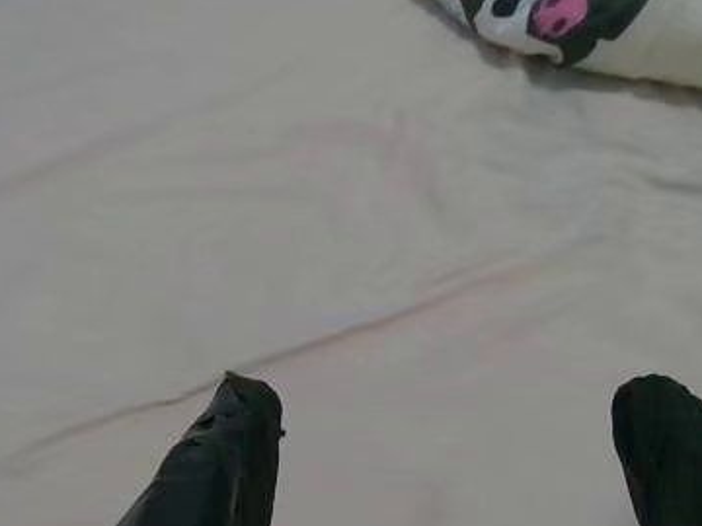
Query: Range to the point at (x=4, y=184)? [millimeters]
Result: 612 millimeters
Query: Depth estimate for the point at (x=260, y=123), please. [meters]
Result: 0.634 meters
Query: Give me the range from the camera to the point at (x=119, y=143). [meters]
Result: 0.635 meters
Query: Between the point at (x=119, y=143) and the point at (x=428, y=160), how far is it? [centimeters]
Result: 24.2 centimeters
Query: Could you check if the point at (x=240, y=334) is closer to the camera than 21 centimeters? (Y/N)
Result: N
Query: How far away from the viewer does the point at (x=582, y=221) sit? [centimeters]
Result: 52.9 centimeters
